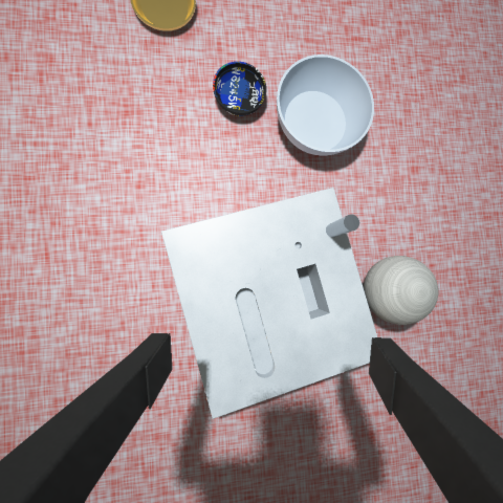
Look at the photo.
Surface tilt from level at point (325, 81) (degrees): 65
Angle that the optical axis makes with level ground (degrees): 84
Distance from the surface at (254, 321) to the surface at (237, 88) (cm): 23
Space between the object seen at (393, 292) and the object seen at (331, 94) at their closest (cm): 11
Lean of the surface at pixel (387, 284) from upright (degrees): 40
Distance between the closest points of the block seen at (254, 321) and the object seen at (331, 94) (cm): 3
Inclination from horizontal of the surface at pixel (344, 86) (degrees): 68
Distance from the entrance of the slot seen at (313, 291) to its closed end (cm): 3
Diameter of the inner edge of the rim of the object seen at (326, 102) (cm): 9
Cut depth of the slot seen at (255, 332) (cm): 1
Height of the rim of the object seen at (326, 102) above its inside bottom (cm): 3
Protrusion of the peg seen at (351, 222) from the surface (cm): 4
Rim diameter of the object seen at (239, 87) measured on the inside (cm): 5
